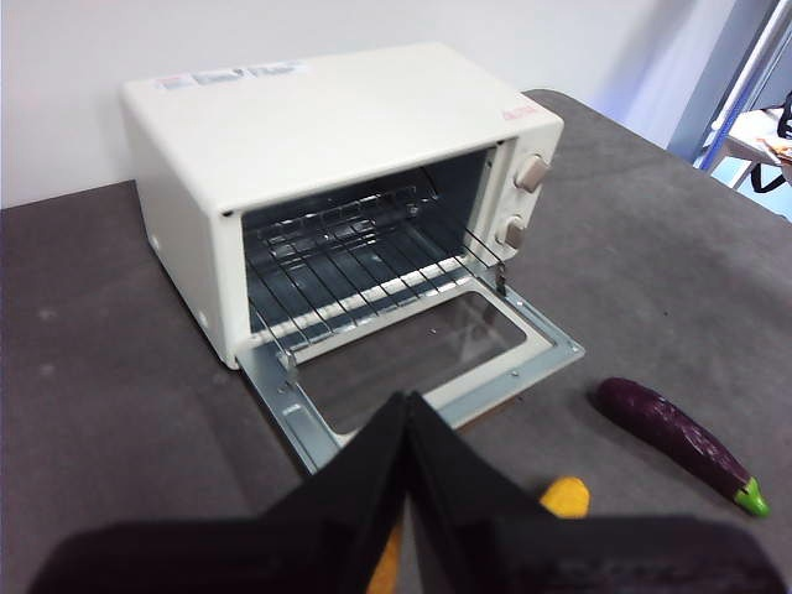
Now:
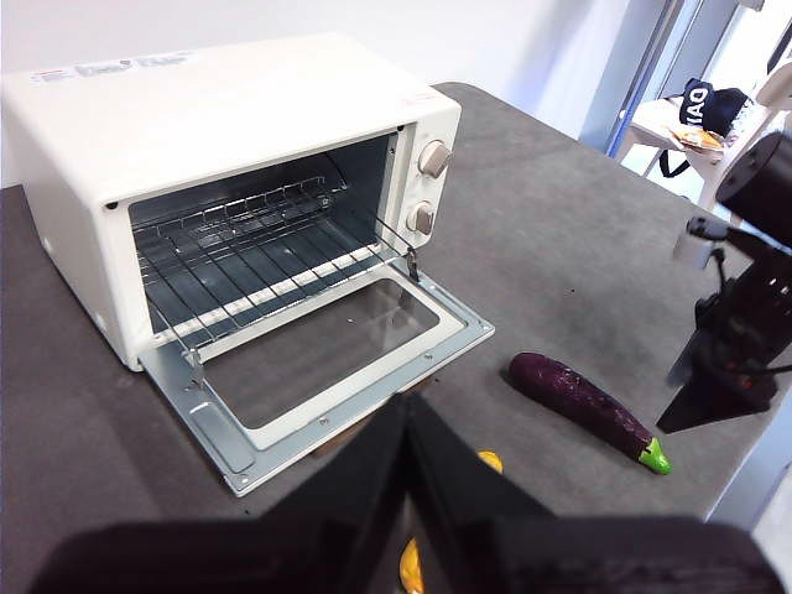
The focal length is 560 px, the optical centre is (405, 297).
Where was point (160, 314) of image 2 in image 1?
[258, 315]
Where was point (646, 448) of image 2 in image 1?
[743, 488]
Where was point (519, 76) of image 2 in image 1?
[610, 84]
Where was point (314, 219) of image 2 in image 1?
[403, 227]
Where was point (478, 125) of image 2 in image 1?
[567, 135]
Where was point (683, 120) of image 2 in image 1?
[782, 134]
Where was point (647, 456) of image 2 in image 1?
[744, 496]
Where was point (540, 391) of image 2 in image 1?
[630, 419]
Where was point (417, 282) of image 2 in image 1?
[504, 297]
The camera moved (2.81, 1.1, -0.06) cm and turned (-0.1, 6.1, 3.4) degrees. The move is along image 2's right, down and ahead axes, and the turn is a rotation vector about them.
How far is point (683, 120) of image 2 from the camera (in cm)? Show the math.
In image 1: (782, 134)
Lens distortion: small
Without the rotation = (782, 134) rotated by (0.1, -6.1, -3.4) degrees = (692, 124)
Parallax in x = 692 - 683 = 9 px, too small to triangulate
Depth ~ 191.5 cm
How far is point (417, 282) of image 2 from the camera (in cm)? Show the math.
In image 1: (504, 297)
Lens distortion: small
Without the rotation = (504, 297) rotated by (0.1, -6.1, -3.4) degrees = (443, 292)
Parallax in x = 443 - 417 = 26 px
Pixels from centre = 443 - 405 = 38 px
Depth = (focal length * move right - pixels from centre * move ahead) / parallax = (560 * 2.81 - 38 * (-0.06)) / 26 = (1573.6 - (-2.28)) / 26 = 1575.88 / 26 = 60.6 cm
